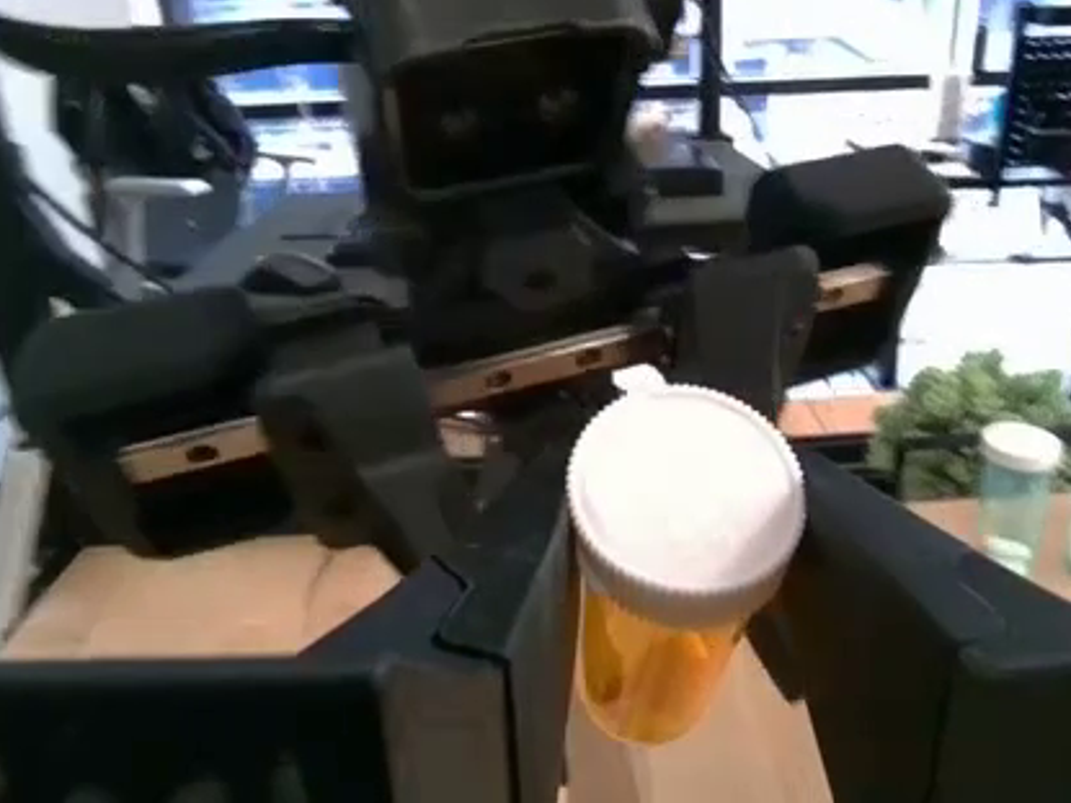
- gripper aperture needed for the white cap at (685, 476) (centimetres)?
= 2.5
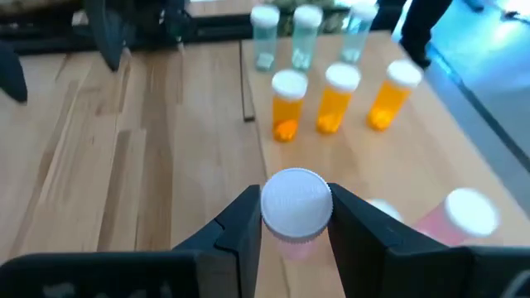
- gripper aperture needed for the yellow medicine bottle at (290, 79) (centimetres)?
= 2.3
